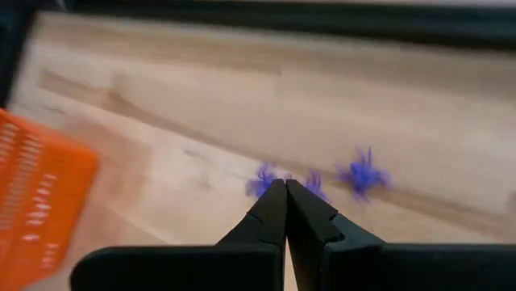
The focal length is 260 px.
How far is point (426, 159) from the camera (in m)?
0.152
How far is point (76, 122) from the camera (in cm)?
28.3
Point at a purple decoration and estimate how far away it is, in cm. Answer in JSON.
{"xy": [264, 179], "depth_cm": 18.9}
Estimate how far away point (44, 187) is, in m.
0.220
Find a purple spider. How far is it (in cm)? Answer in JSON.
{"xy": [363, 176], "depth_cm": 16.2}
